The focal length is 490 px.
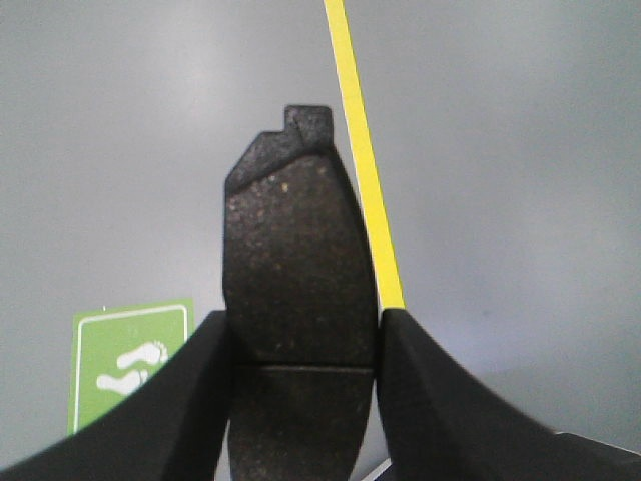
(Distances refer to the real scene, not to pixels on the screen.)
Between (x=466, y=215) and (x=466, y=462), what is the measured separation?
115.7 centimetres

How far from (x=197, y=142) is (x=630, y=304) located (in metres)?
1.08

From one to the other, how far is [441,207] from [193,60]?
79.0cm

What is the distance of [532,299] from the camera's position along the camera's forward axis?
1.09 m

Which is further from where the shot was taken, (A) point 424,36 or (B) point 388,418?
(A) point 424,36

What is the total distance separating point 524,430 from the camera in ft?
0.25

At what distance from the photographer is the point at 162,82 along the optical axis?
1.37 metres

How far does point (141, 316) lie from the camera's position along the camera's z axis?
3.725ft

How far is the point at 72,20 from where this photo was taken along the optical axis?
1.49 m

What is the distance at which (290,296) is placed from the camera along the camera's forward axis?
4.83 inches

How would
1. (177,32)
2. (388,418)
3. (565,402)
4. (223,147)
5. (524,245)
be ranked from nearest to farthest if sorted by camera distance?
(388,418) < (565,402) < (524,245) < (223,147) < (177,32)

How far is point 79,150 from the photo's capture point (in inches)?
51.88

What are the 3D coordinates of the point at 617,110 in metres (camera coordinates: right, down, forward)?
(0.782, -0.274, 1.243)

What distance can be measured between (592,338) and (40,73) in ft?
5.14

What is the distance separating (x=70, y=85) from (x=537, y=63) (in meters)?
1.28

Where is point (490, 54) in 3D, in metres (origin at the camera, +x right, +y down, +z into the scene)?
(0.495, -0.443, 1.330)

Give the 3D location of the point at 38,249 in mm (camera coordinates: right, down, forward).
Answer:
(-657, 72, 1226)

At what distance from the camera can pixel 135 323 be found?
44.52 inches

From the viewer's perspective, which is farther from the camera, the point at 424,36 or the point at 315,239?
the point at 424,36

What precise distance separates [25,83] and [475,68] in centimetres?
125.3

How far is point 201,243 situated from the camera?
1.19m

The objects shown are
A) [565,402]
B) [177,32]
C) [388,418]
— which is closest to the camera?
[388,418]

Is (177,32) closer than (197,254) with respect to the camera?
No
